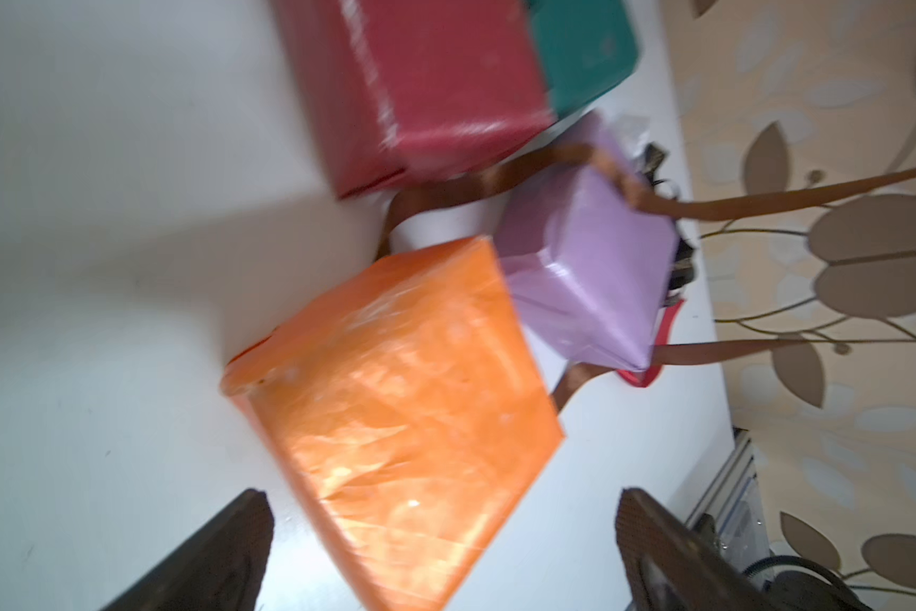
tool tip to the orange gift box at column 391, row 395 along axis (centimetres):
5.8
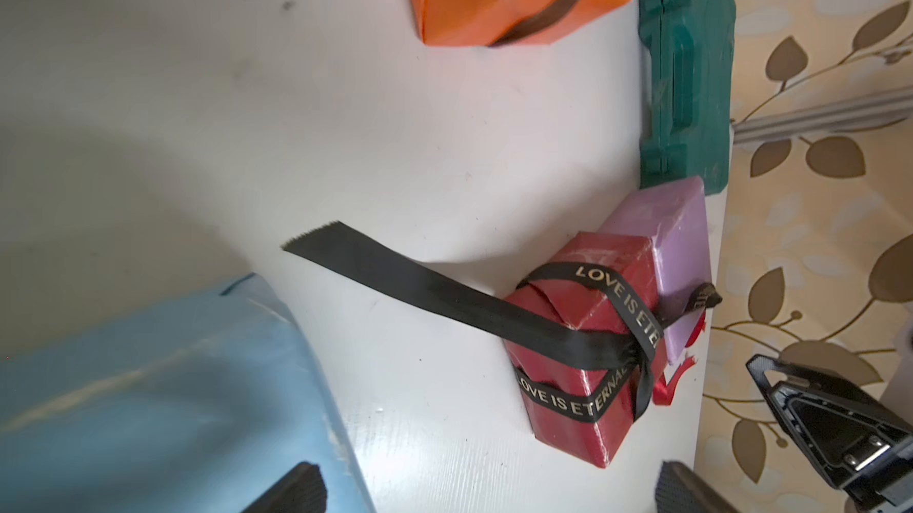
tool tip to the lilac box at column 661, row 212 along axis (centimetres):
27.2
